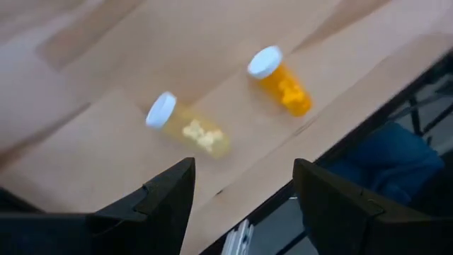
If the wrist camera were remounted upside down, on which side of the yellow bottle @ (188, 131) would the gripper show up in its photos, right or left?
left

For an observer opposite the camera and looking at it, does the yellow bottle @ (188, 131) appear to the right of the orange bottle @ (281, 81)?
yes

